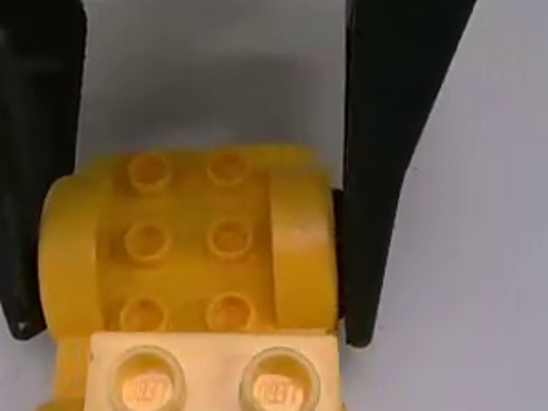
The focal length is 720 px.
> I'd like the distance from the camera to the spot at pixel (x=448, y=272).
0.162 meters
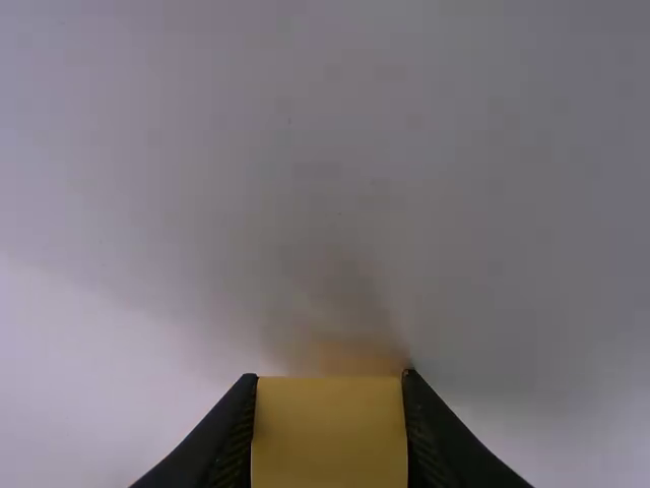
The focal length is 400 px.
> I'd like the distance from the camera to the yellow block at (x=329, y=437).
0.080 meters
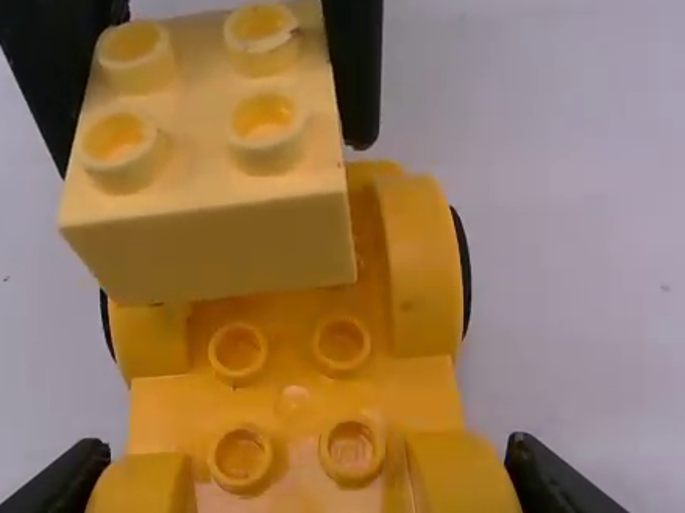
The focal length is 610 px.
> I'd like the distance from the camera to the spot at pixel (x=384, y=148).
0.146 meters
